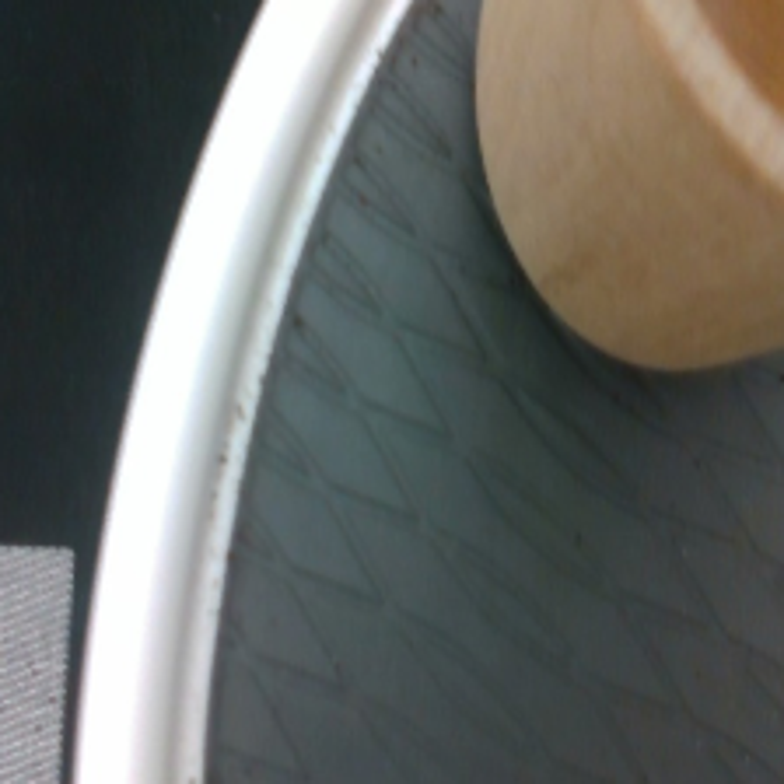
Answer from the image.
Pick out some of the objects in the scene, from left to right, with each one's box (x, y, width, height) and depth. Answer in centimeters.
1. gray textured fabric: [0, 546, 74, 238], 30.1 cm
2. gray textured fabric: [210, 0, 574, 784], 13.4 cm
3. wooden cup: [476, 0, 308, 371], 7.9 cm

